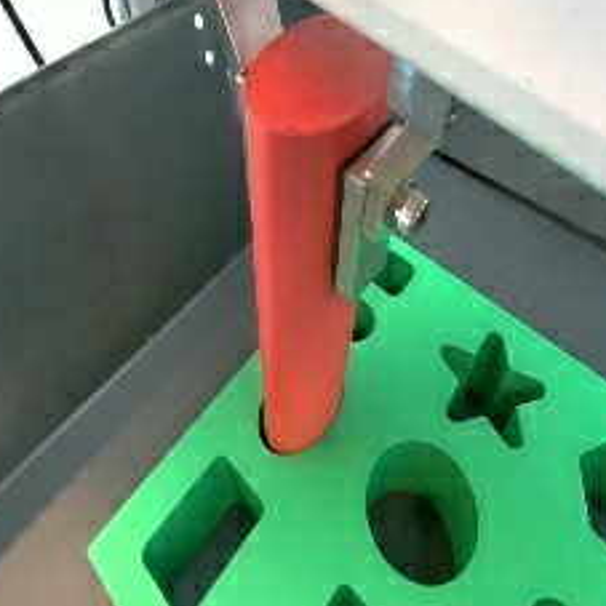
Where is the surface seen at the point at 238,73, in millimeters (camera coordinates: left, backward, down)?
(19, -121, -50)

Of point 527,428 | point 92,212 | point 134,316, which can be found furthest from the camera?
point 134,316

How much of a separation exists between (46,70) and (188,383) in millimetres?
169

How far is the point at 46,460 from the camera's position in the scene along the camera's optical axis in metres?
0.268

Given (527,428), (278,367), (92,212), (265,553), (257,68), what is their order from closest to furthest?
(257,68)
(278,367)
(265,553)
(527,428)
(92,212)

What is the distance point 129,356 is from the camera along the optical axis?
30.6 centimetres

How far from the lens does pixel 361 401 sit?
228 millimetres

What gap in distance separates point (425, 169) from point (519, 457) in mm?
252

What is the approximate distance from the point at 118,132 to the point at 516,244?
314 mm

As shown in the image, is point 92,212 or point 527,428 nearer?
point 527,428

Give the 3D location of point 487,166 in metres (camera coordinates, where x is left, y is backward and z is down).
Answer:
(-0.171, -0.388, -0.095)

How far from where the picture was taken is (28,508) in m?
0.253

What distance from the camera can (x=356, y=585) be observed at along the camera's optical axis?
18.2 cm

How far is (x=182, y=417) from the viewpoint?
28.1 cm

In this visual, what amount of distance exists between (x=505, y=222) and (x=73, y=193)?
0.338m

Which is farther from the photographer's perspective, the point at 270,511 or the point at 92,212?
the point at 92,212

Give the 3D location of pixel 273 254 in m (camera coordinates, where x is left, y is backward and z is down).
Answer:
(0.009, -0.129, -0.011)

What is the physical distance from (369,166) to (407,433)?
139 millimetres

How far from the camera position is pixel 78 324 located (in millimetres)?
275

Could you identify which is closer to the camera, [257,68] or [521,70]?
[521,70]

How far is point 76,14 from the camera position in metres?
0.581

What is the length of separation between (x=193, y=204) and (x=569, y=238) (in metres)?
0.311

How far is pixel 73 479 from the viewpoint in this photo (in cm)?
26.2
